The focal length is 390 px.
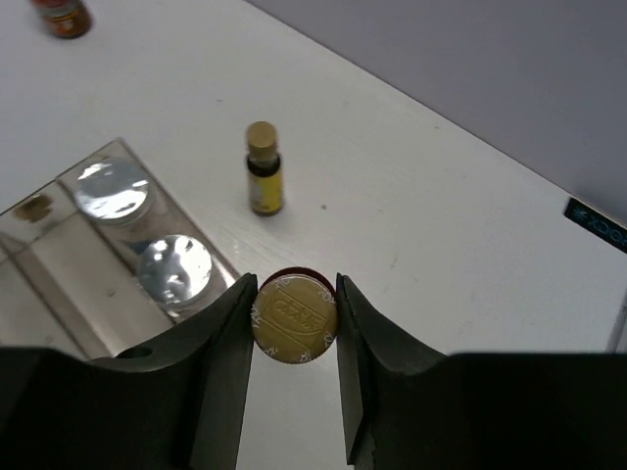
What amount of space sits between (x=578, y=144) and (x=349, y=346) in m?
0.510

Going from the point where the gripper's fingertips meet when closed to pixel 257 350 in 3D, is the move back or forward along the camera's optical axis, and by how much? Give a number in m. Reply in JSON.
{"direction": "forward", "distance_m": 0.283}

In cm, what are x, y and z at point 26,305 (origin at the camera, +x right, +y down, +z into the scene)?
(-32.0, 7.2, 42.3)

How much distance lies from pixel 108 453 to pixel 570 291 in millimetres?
569

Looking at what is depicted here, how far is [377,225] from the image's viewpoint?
49.1 centimetres

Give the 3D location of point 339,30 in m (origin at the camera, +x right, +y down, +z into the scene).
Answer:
(0.036, -0.295, 0.536)

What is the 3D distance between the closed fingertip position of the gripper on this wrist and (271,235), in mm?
328

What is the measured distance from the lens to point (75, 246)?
448 millimetres

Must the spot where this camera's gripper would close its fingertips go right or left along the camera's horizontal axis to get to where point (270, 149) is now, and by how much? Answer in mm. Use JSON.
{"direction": "left", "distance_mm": 33}

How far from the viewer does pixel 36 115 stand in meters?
0.494

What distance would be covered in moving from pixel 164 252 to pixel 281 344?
0.708ft

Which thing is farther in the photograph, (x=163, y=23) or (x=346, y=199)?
(x=163, y=23)

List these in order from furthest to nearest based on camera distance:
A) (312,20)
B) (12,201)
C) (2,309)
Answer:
(312,20) > (12,201) > (2,309)

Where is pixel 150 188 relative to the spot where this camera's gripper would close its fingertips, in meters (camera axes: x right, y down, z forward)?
(-0.133, -0.061, 0.175)

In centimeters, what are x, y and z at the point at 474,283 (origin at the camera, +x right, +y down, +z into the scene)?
(20.2, 5.3, 48.0)

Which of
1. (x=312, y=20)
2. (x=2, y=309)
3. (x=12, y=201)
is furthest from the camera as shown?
(x=312, y=20)

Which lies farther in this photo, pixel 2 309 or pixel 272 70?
pixel 272 70

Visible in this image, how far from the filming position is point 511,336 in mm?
464

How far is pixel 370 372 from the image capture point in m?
0.069

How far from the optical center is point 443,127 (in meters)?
0.545

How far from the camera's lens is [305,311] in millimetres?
122

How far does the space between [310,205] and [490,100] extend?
0.882 feet

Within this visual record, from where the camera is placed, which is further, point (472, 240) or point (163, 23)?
point (163, 23)

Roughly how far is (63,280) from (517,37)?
57.3cm

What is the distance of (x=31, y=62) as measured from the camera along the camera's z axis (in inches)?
20.33

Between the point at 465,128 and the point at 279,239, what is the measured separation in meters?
0.315

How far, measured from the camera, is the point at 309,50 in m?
0.564
